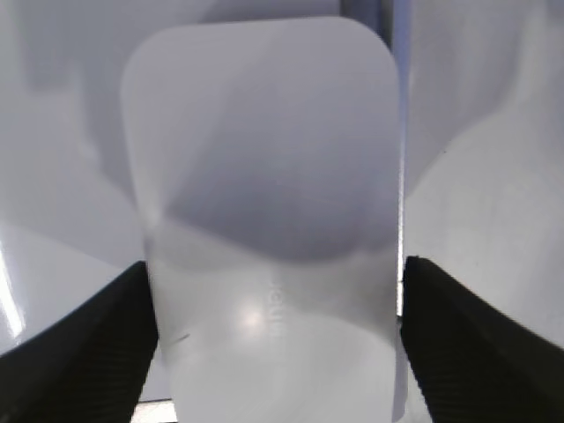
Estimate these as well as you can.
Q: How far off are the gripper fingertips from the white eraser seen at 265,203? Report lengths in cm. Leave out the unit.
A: 3.0
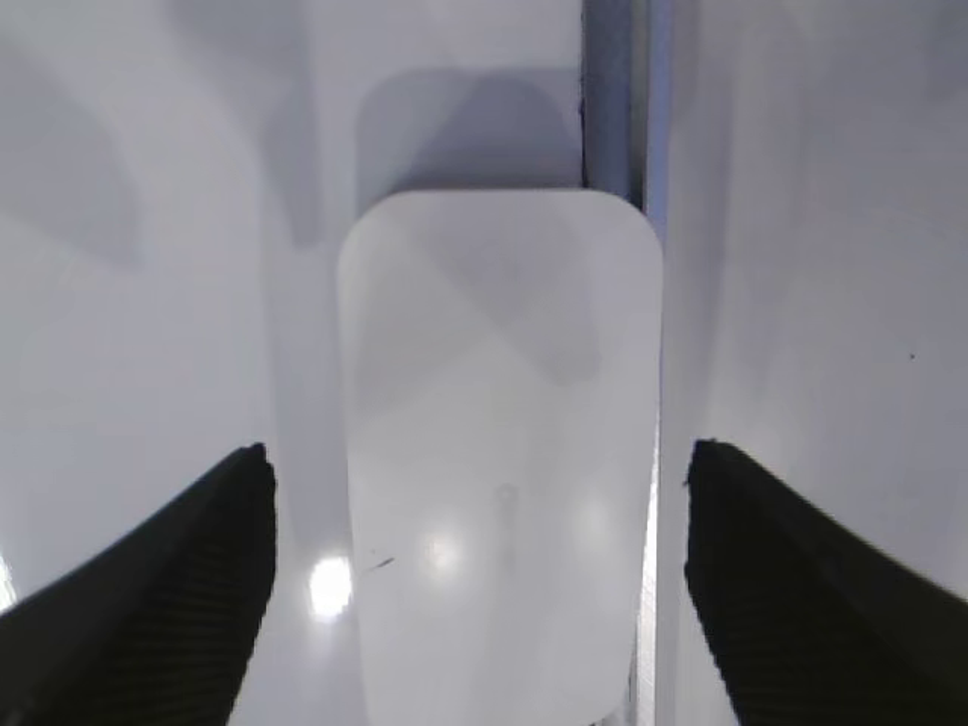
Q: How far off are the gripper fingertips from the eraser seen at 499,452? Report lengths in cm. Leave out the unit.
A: 2.8
